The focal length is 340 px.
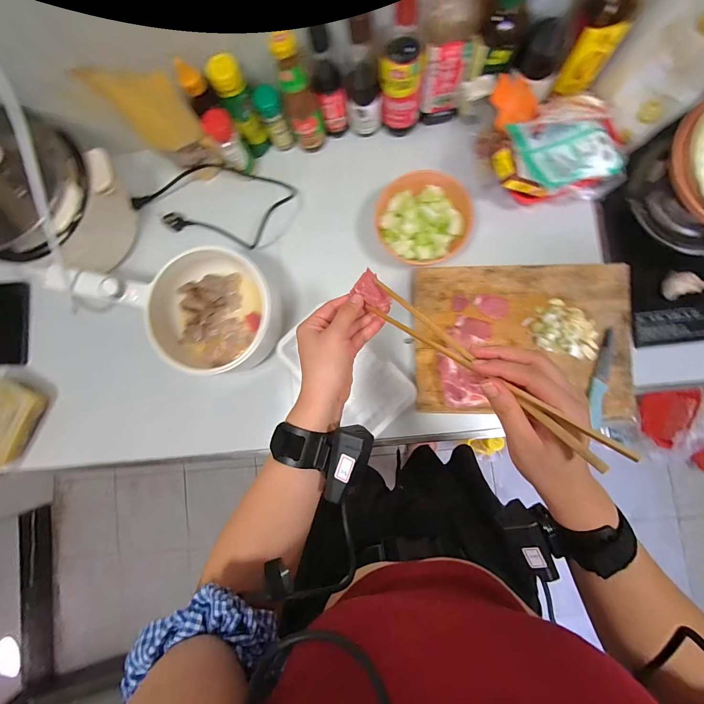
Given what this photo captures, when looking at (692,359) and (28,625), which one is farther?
(28,625)

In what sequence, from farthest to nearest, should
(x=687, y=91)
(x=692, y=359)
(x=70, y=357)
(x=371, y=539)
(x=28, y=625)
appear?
(x=28, y=625) > (x=692, y=359) > (x=70, y=357) > (x=687, y=91) > (x=371, y=539)

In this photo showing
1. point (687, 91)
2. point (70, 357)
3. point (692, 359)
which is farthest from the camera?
point (692, 359)

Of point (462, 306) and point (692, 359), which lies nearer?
point (462, 306)

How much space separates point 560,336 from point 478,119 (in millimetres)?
349

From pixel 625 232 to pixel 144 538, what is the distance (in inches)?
70.32

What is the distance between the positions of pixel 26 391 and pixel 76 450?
5.34 inches

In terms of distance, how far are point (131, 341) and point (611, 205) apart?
2.991 ft

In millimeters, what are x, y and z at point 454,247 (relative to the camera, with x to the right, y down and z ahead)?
(163, -165, 544)

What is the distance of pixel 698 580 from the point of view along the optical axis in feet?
3.763

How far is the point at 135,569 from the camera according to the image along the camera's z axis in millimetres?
1357

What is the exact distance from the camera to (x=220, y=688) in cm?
22.1

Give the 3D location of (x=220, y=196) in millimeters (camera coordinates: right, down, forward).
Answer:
(-243, -289, 638)

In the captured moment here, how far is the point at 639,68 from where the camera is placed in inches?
19.37

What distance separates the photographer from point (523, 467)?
279 mm

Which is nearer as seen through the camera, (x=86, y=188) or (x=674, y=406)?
(x=86, y=188)

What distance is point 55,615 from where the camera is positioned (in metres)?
1.336

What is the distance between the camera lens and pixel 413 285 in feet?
1.895

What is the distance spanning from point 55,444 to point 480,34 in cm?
95.6

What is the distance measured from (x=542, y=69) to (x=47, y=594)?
2.190 meters

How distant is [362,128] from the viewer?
61.0 centimetres

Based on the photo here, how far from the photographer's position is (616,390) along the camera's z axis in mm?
521

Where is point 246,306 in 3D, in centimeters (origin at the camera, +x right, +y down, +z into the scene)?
(-17.4, -7.5, 56.5)
